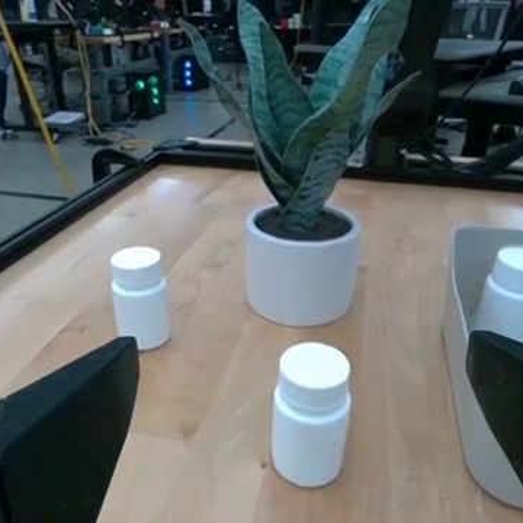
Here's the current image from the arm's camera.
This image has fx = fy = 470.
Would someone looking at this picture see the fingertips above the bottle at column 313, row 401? yes
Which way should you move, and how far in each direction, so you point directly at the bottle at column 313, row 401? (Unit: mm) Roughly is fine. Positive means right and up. [17, -85]
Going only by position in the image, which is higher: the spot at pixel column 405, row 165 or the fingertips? the spot at pixel column 405, row 165
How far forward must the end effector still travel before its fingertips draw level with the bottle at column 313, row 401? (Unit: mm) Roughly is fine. 97
